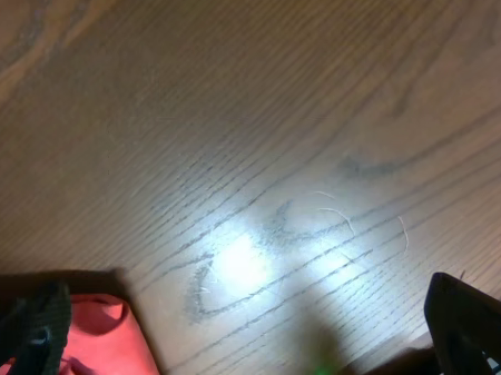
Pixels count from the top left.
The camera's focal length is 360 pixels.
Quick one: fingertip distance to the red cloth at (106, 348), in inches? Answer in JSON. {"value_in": 9.0}
